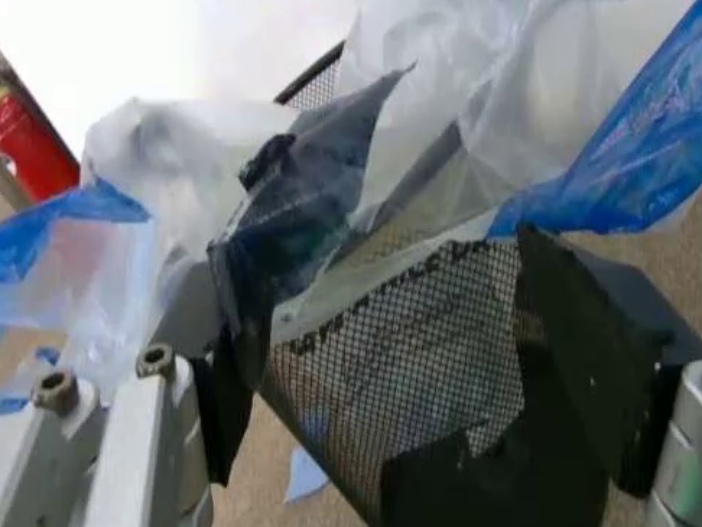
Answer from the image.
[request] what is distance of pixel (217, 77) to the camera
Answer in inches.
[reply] around 25.7 inches
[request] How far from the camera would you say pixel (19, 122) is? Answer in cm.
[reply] around 83.8 centimetres
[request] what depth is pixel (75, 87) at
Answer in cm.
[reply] around 75.5 centimetres
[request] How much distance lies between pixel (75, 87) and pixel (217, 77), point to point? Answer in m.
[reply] around 0.282 metres
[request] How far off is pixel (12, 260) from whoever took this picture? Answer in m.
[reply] around 0.204 metres
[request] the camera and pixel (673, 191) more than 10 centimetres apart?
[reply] yes
